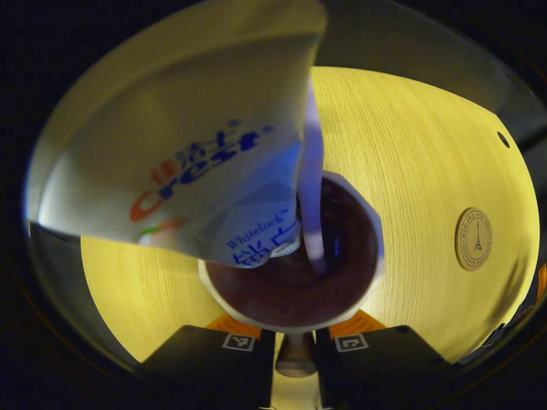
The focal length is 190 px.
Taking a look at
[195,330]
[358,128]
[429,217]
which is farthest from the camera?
[358,128]

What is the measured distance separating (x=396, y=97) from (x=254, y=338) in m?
0.340

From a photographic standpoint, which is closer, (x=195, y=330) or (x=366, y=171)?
(x=195, y=330)

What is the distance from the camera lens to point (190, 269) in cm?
16.2

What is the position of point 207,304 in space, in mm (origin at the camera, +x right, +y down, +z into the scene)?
(-71, 112, 150)

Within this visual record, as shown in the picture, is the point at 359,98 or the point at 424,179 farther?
the point at 359,98

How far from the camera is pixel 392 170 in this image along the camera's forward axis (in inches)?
6.13

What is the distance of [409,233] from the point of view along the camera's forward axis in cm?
13.7

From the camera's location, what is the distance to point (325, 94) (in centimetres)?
19.9

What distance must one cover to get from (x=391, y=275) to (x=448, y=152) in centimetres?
20.0

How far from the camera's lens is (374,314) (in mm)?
122

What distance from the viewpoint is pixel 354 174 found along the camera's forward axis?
16.2 cm

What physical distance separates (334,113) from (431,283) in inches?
9.71

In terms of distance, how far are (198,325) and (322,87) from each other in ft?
1.225

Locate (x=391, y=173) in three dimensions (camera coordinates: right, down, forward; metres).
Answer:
(0.118, -0.038, 0.155)

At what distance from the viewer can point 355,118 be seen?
18.1 cm

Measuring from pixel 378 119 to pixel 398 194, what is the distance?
0.112 meters

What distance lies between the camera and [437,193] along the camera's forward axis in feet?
0.458

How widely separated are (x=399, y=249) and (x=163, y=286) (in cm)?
25.2

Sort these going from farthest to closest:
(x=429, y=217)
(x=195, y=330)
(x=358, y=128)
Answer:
(x=358, y=128) → (x=429, y=217) → (x=195, y=330)

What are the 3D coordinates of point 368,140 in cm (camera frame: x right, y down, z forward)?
(10.2, -8.2, 17.0)

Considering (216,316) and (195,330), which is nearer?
(195,330)

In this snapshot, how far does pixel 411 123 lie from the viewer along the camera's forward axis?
0.548 ft
